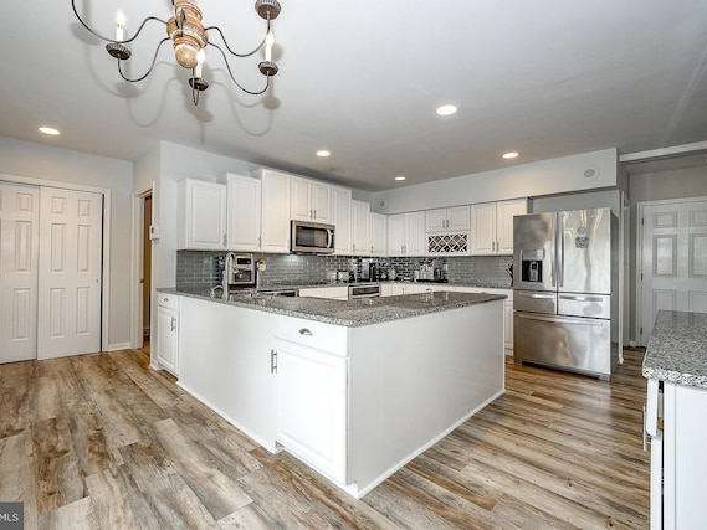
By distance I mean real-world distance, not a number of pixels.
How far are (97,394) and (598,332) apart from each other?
4808mm

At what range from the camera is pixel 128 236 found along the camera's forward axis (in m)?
4.40

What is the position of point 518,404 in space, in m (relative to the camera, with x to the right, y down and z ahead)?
(1.37, 1.16, 3.00)

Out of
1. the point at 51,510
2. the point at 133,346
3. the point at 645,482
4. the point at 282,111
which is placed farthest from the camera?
the point at 133,346

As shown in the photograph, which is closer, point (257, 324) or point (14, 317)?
point (257, 324)

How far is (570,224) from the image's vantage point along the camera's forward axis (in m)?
3.87

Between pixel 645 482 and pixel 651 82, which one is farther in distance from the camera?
pixel 651 82

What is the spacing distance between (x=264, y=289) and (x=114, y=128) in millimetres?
2170

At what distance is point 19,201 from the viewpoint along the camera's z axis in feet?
12.2

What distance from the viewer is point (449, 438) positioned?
2382mm

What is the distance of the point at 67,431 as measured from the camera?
2.26 metres

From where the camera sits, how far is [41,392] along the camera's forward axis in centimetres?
289

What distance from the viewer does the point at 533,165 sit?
4430 millimetres

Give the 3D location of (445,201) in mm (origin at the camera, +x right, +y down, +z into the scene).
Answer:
(1363, -953, 5316)

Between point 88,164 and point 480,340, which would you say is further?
point 88,164

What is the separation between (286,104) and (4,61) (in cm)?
183

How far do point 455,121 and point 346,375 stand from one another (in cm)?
253

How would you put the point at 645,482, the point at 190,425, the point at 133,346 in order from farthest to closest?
the point at 133,346 → the point at 190,425 → the point at 645,482

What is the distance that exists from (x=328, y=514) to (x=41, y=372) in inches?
140

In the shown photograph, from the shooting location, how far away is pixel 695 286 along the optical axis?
464cm

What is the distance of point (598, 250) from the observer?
3731mm

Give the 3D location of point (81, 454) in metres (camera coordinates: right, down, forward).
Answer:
(-1.63, 1.13, 2.00)

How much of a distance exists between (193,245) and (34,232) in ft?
6.49
